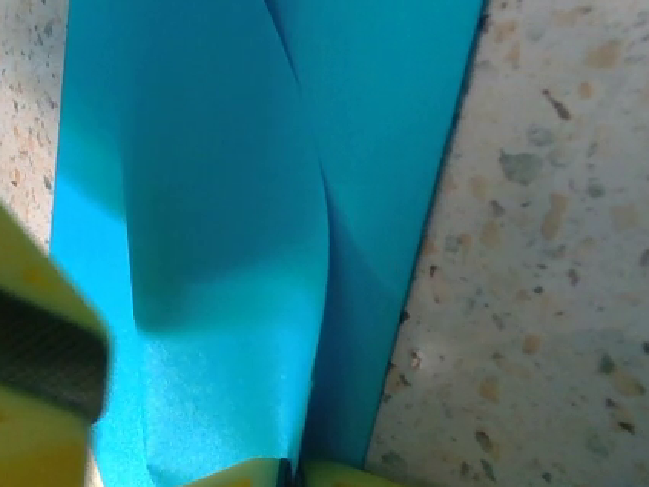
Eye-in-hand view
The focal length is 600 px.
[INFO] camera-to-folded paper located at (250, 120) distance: 88 millimeters
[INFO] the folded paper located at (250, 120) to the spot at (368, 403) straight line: 44 millimeters
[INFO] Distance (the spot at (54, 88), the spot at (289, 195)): 79 millimeters
